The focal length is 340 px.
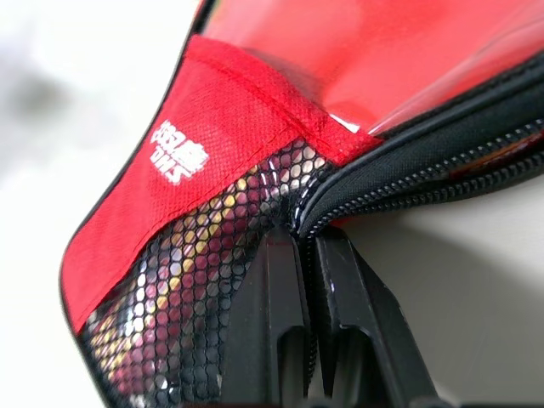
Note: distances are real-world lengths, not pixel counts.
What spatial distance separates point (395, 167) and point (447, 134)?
0.47 inches

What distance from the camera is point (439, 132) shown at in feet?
0.22

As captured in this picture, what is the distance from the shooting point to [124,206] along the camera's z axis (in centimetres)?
12.4

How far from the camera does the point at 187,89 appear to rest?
0.378 feet

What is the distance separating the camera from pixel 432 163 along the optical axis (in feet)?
0.23

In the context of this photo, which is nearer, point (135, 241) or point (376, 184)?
point (376, 184)

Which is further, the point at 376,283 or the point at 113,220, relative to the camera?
the point at 113,220

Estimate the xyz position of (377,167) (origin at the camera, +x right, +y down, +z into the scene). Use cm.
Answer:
(2.4, -0.8, 7.4)

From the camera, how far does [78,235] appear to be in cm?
14.6

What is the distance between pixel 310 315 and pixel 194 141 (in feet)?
0.21

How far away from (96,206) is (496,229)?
14.6 cm

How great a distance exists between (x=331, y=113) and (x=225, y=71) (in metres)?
0.04

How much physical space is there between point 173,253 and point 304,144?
0.173 ft

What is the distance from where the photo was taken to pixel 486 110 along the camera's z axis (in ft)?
0.20

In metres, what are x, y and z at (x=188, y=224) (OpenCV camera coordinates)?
(-0.024, 0.007, 0.104)

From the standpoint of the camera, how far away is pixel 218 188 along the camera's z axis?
3.91 inches

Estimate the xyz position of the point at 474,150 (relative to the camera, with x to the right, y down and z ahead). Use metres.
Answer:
(0.041, -0.010, 0.066)

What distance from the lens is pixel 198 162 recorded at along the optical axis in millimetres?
105

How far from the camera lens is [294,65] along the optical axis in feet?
0.35

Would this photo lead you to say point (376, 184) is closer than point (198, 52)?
Yes

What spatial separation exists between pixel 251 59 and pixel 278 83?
0.048 feet
